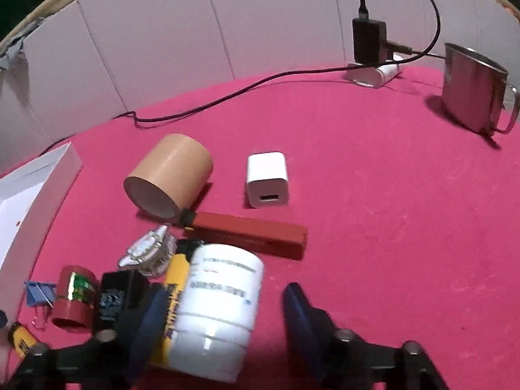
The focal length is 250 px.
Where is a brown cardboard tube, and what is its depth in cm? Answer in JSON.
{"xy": [170, 176], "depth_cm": 15.2}
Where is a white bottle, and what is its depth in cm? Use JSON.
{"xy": [219, 301], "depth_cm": 9.7}
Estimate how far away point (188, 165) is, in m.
0.162
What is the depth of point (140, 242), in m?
0.158
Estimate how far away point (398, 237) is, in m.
0.125
